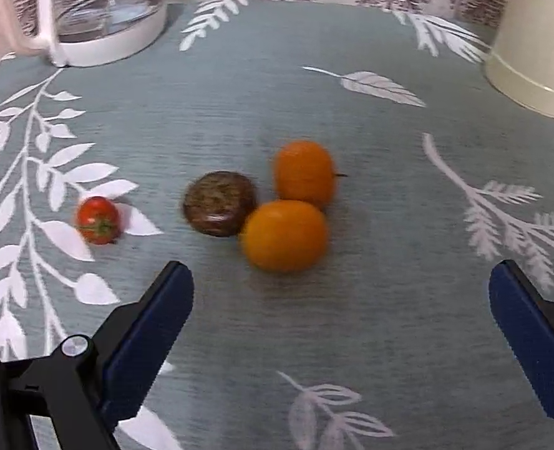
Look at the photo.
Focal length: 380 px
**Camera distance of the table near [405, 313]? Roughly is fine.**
About 0.18 meters

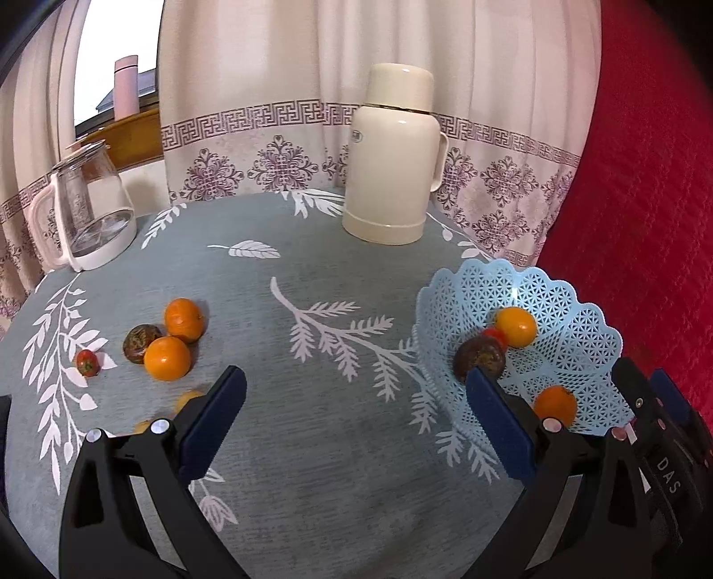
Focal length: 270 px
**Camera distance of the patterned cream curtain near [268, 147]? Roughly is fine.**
About 0.48 meters

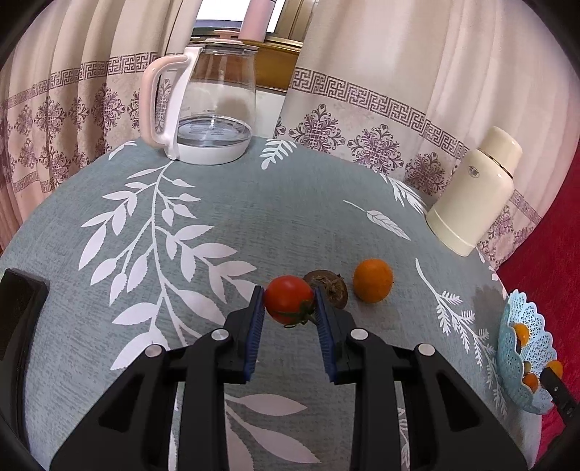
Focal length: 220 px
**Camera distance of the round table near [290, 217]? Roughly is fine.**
About 0.25 meters

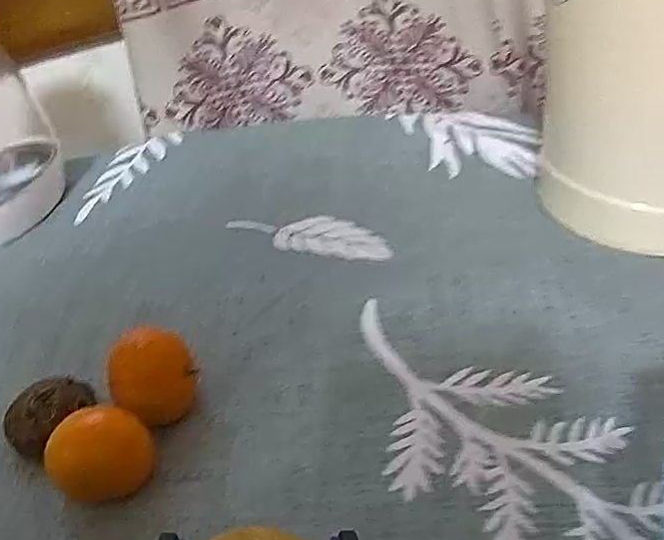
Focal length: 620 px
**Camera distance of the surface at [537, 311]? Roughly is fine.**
About 0.28 meters

